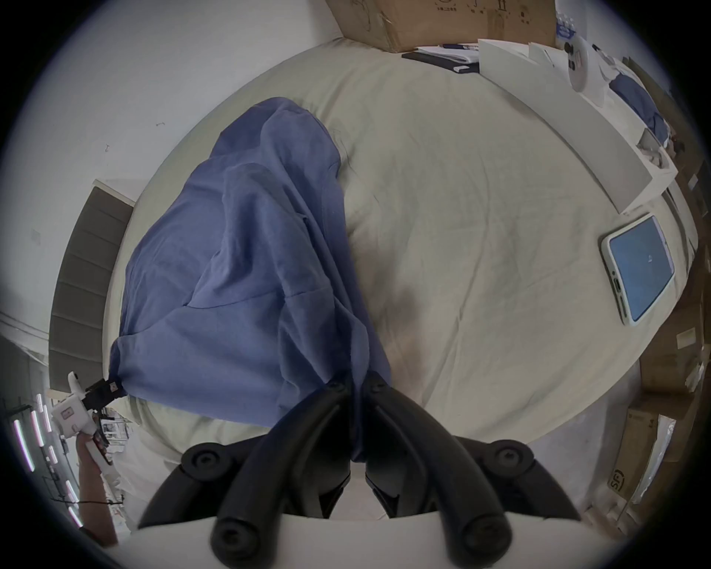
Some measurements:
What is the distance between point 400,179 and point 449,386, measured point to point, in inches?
Looks like 6.4 inches.
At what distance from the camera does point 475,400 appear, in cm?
Depth: 11.7 centimeters.
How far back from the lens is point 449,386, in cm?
Roughly 12.4 centimeters.
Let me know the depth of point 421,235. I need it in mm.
Estimated at 141 millimeters.
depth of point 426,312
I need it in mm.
It's about 130 millimeters away.
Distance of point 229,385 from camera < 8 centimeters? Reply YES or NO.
NO.
